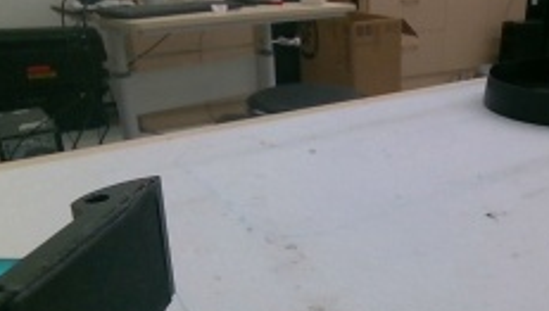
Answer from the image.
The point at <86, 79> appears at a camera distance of 251.0 cm.
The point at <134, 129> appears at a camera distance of 195.4 cm.
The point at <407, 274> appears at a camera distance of 23.3 cm.
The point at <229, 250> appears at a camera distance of 26.9 cm.
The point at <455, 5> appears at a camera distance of 304.1 cm.
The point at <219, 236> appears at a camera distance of 28.4 cm.
